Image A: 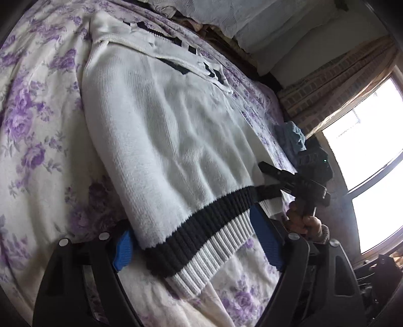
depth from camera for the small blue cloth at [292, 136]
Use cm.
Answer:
I'd say 52.7 cm.
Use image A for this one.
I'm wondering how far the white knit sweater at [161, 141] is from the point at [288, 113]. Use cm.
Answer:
It's about 87.7 cm.
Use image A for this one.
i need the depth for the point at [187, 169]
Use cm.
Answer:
14.3 cm from the camera.
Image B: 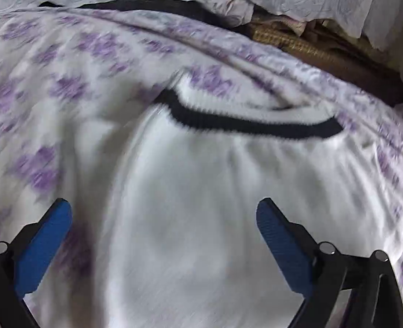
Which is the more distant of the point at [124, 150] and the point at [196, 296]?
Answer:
The point at [124, 150] is the farther one.
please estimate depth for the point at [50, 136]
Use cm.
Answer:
It's 16.6 cm away.
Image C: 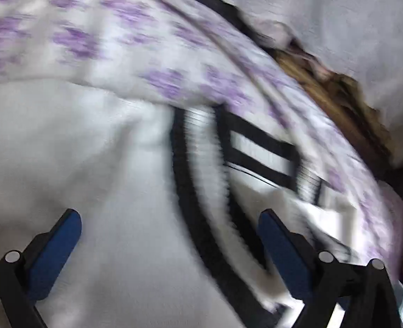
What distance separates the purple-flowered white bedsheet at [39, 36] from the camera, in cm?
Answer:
It's roughly 12.3 cm from the lens.
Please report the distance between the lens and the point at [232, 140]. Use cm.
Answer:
20.8 cm, roughly.
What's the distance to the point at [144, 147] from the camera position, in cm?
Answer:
It's about 14.9 cm away.
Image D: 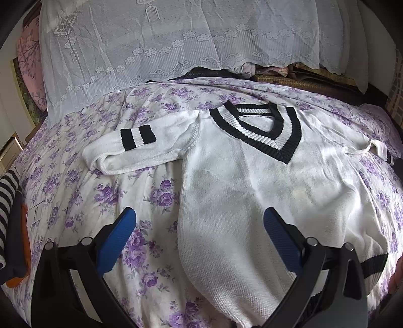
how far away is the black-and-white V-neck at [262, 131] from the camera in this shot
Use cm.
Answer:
Estimated at 30.1 cm.
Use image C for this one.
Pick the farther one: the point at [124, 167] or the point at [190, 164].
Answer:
The point at [190, 164] is more distant.
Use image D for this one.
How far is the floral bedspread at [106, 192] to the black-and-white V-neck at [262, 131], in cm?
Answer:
I'd say 31.2 cm.
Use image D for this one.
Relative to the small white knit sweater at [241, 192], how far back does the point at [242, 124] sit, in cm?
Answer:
By about 12.7 cm.
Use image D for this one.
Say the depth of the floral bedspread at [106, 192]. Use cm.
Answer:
20.7 cm, roughly.
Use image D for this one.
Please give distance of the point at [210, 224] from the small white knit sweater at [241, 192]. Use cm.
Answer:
The distance is about 6.1 cm.
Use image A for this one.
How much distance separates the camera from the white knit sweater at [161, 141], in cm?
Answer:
13.8 cm from the camera.
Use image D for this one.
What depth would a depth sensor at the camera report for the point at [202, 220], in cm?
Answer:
It's about 17.6 cm away.
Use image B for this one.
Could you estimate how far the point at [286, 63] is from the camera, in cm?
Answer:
Its depth is about 31.2 cm.
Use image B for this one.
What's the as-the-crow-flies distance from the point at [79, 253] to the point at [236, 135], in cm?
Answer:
Best guess: 17.9 cm.
